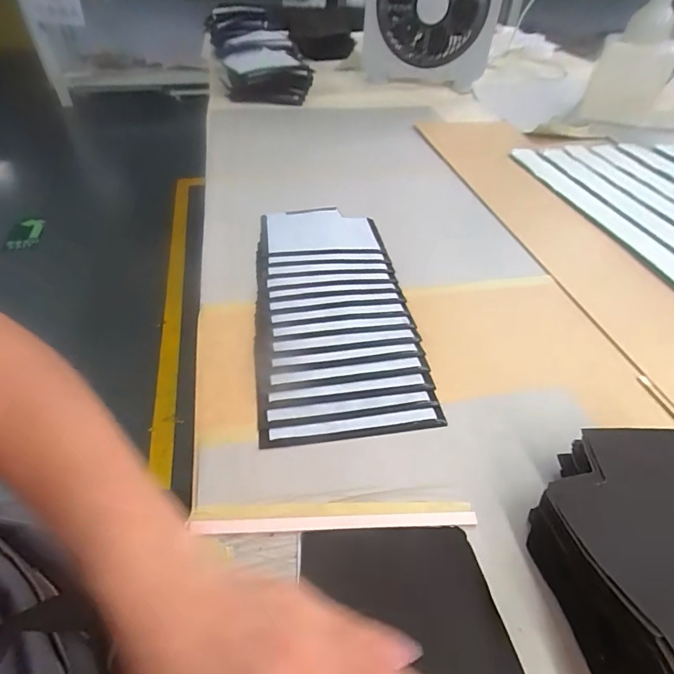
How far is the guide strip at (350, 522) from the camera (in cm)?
32.7
